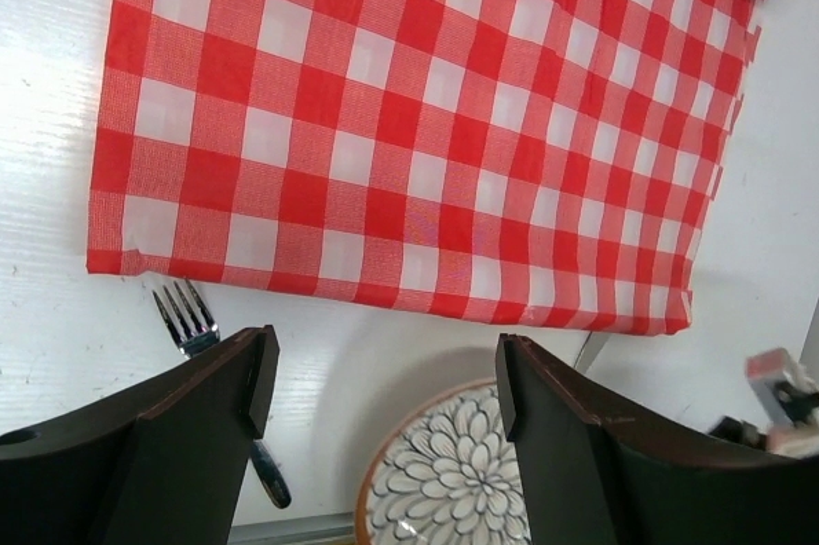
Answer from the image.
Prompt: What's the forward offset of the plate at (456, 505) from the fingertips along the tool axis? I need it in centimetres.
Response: Something like 5 centimetres.

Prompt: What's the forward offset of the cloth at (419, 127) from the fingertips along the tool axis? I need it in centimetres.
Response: Something like 24 centimetres.

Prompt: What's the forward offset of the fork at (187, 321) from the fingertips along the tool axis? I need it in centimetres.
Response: Something like 11 centimetres.

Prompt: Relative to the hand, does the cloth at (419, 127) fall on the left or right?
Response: It's right for the cloth at (419, 127).

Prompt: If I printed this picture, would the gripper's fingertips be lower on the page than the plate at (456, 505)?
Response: No.

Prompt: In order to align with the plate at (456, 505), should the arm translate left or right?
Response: Easy: right.

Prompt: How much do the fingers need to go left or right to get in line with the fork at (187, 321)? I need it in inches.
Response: Just about 5 inches to the left.

